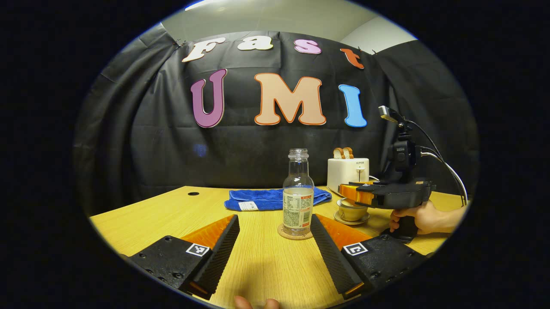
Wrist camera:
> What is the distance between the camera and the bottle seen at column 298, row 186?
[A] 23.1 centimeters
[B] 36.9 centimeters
A
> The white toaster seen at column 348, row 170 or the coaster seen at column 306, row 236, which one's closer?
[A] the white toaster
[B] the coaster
B
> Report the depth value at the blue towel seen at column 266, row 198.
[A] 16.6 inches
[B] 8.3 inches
A
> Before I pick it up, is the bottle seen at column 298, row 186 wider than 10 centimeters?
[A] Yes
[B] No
B
